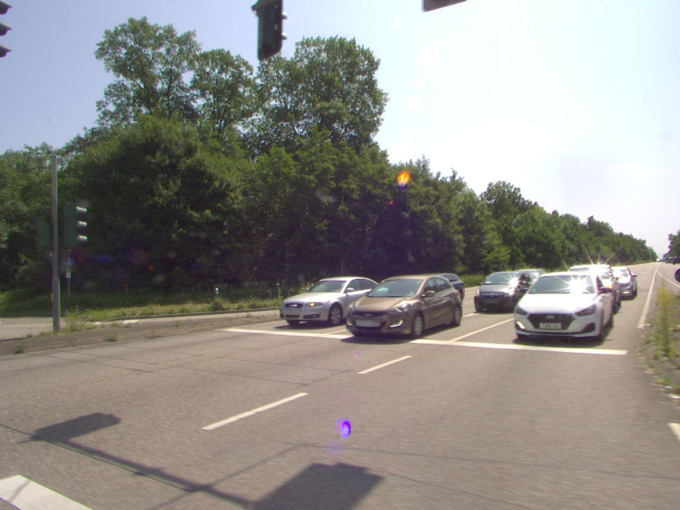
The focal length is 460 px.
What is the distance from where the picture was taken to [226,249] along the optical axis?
97.2 feet

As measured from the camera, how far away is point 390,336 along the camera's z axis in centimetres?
1120

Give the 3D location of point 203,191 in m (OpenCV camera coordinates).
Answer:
(-8.41, -3.76, 29.69)

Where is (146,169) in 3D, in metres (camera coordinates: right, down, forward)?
(-11.36, -4.81, 28.50)

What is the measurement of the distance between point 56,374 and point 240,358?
295 centimetres

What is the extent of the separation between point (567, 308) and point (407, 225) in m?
24.0

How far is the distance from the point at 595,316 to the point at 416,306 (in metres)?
3.79

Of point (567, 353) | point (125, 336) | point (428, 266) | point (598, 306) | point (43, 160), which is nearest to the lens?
point (567, 353)

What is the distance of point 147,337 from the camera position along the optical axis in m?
12.7

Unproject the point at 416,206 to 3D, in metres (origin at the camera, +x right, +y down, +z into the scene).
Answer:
(5.52, -3.33, 33.06)

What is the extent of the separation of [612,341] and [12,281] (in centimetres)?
3559

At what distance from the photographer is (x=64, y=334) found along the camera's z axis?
12399 millimetres

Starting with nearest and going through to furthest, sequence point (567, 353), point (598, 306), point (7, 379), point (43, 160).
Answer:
point (7, 379) → point (567, 353) → point (598, 306) → point (43, 160)

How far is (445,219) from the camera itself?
39186mm

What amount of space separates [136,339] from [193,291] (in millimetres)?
15897

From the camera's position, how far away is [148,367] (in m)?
8.31

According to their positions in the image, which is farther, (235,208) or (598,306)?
(235,208)

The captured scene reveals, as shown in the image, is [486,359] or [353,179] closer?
[486,359]

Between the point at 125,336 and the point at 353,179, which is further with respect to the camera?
the point at 353,179

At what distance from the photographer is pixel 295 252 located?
35176mm

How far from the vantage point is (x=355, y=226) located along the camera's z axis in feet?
107

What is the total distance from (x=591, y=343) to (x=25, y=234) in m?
35.2

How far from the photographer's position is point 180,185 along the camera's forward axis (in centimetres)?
2824
